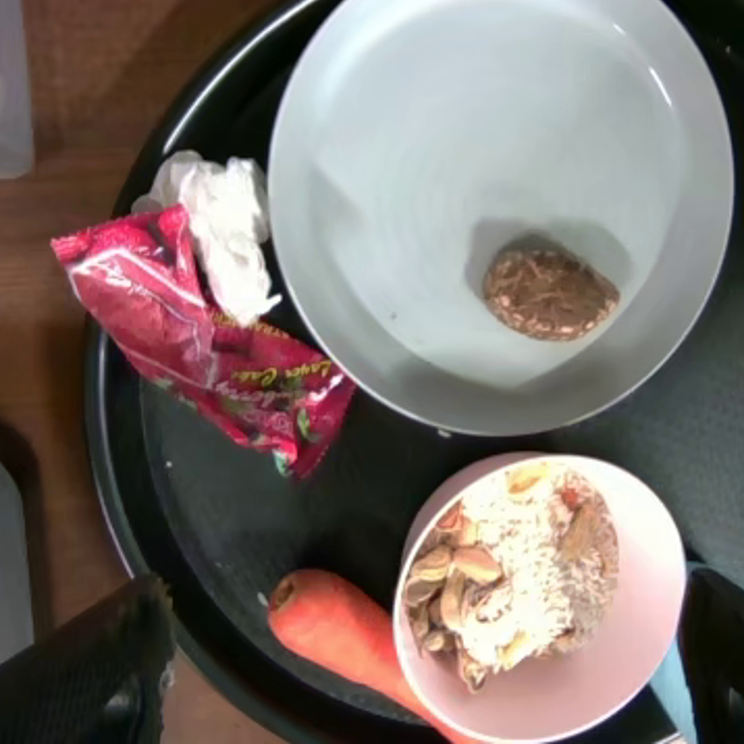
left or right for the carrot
left
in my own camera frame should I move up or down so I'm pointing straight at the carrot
down
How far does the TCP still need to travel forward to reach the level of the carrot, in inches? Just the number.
4.6
